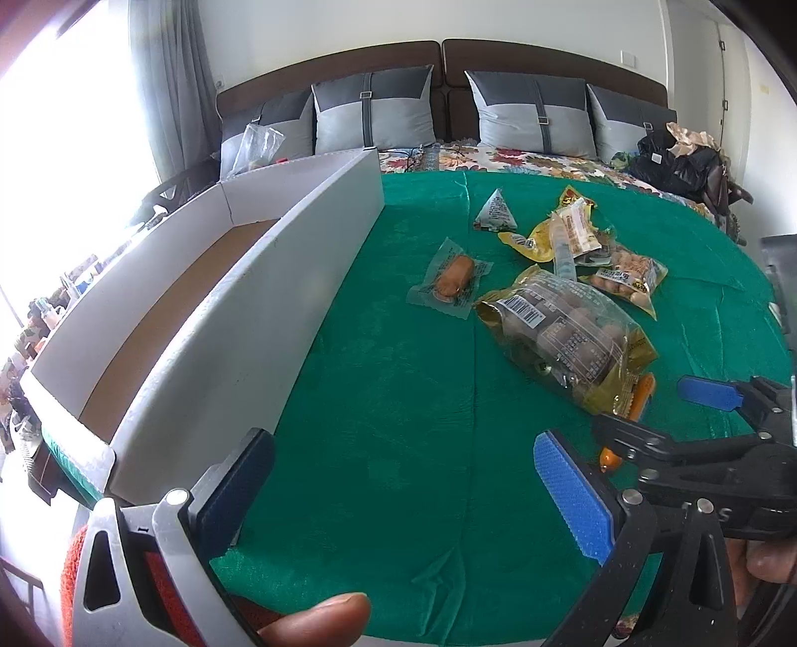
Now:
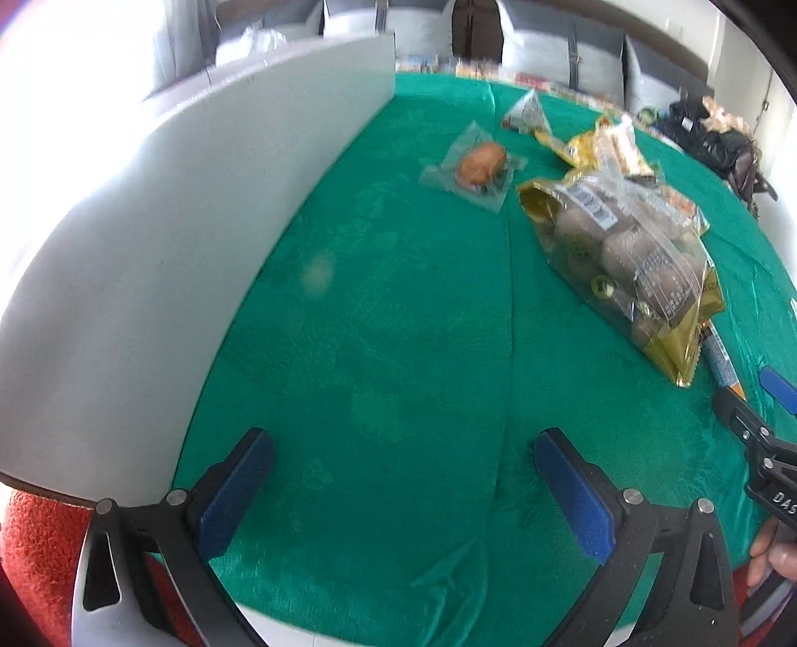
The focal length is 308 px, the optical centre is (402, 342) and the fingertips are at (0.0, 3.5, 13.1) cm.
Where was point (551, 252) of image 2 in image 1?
[504, 346]
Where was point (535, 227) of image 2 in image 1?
[491, 330]
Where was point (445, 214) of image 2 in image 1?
[425, 328]
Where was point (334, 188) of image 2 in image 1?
[343, 311]
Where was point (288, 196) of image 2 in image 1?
[310, 321]
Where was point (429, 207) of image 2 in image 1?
[414, 323]
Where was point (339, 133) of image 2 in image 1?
[342, 260]
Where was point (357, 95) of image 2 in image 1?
[353, 222]
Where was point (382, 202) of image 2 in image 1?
[380, 321]
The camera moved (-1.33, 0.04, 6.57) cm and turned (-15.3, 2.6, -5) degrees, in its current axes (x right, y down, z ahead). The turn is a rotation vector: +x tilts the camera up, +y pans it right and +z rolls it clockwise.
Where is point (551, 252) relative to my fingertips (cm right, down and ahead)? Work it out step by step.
In image 1: (504, 346)
Lens distortion: too large to triangulate
Depth ≈ 14.7 cm
Right of the camera ≈ 8.0 cm
Down from the camera ≈ -4.9 cm
Offset = (right, down, depth) − fingertips = (8.0, -4.9, 14.7) − (0.0, 3.5, 13.1) = (8.0, -8.4, 1.6) cm
Between the fingers? no
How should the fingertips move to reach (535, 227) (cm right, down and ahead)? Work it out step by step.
In image 1: (491, 330)
Lens distortion: too large to triangulate
Depth ≈ 15.3 cm
Right of the camera ≈ 7.5 cm
Down from the camera ≈ -6.5 cm
Offset = (right, down, depth) − fingertips = (7.5, -6.5, 15.3) − (0.0, 3.5, 13.1) = (7.5, -10.0, 2.2) cm
Between the fingers? no
